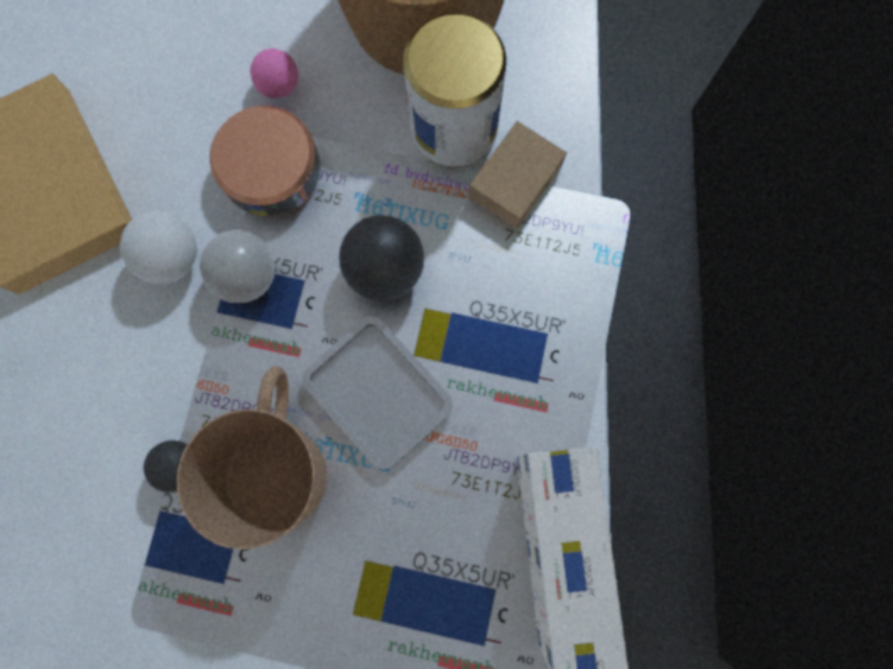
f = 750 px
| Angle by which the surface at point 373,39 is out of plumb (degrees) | 6 degrees |
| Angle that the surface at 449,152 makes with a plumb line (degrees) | 0 degrees |
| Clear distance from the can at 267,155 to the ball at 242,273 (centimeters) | 2 cm |
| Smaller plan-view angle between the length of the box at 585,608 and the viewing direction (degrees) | 4 degrees |
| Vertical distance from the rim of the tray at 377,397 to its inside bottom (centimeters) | 1 cm |
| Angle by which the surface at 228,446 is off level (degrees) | 85 degrees |
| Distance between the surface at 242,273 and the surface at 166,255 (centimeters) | 6 cm |
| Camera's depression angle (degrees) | 79 degrees |
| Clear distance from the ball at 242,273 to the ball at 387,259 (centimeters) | 5 cm |
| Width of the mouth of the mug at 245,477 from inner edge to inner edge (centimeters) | 9 cm |
